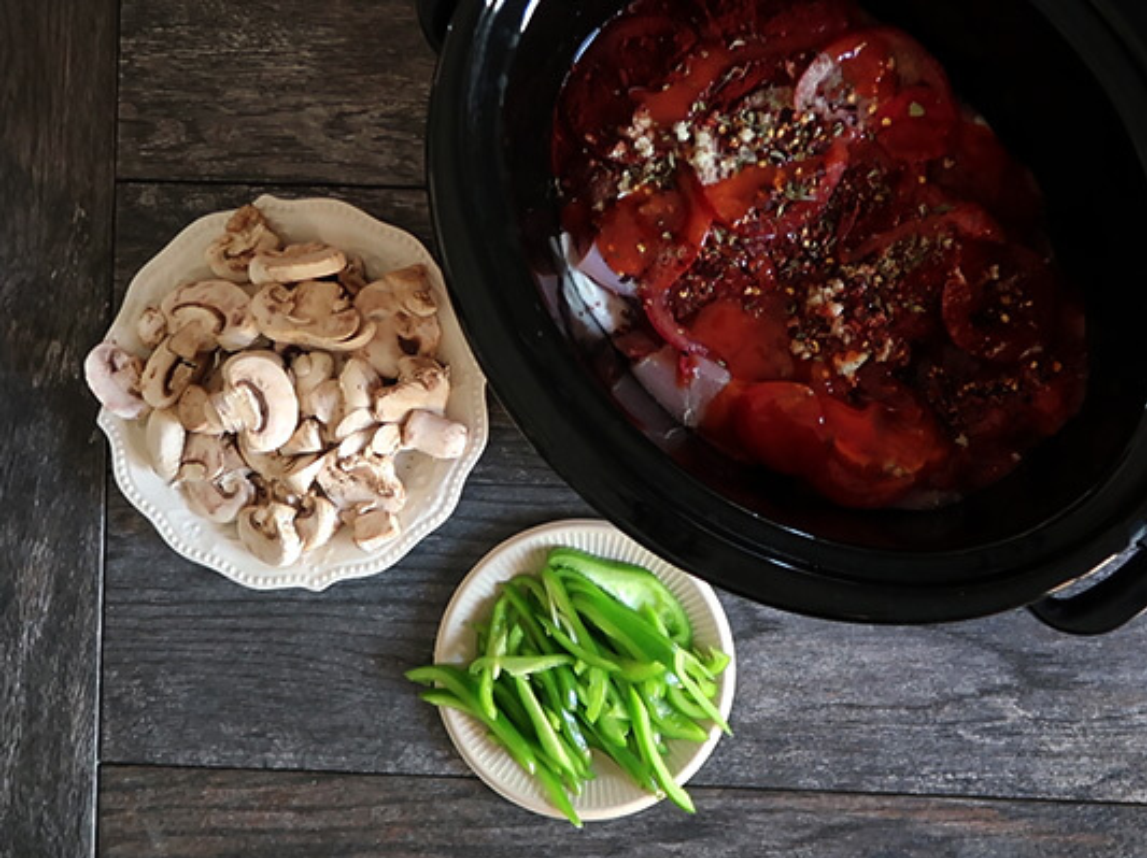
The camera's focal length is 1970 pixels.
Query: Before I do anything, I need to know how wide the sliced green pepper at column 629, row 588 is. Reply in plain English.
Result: The span of the sliced green pepper at column 629, row 588 from edge to edge is 0.8 in.
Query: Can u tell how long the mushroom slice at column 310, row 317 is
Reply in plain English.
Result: End to end, the mushroom slice at column 310, row 317 spans about 2.5 in.
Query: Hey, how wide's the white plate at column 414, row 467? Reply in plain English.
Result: The span of the white plate at column 414, row 467 from edge to edge is 7.8 in.
